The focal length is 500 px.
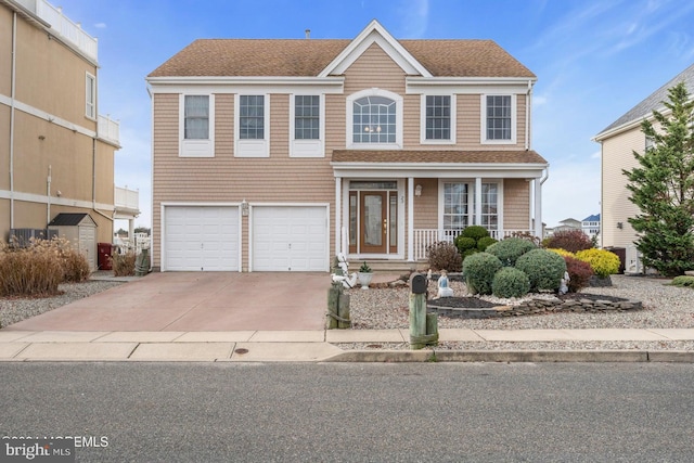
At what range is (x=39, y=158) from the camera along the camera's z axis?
18344 millimetres

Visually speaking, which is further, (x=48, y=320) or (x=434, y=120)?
(x=434, y=120)

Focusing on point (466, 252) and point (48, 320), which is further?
point (466, 252)

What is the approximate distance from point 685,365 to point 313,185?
41.2 ft

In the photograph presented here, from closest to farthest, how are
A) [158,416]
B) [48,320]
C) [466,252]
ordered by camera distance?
[158,416], [48,320], [466,252]

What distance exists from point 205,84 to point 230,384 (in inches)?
546

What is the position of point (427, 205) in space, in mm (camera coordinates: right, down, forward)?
(2844, -916, 17703)

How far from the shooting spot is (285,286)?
14.2 m

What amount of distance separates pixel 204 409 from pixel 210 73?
14971 mm

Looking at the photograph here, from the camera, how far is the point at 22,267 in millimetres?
12211

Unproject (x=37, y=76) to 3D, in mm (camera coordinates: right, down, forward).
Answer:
(-11216, -5618, 18219)

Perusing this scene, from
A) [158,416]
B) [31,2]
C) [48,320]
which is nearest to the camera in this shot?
[158,416]

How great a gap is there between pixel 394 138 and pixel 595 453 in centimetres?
1460

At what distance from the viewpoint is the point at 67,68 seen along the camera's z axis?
66.7ft

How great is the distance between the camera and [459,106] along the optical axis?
17609 millimetres

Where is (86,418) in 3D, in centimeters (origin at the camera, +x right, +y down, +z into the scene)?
(-247, 177, 477)

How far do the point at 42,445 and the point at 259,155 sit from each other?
46.3ft

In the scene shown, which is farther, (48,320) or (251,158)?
(251,158)

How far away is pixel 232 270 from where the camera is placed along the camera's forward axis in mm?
17641

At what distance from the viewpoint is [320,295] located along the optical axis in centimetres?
1262

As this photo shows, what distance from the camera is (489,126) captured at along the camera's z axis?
1772cm

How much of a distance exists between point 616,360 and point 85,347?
25.7 ft

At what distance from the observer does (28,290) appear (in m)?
12.4
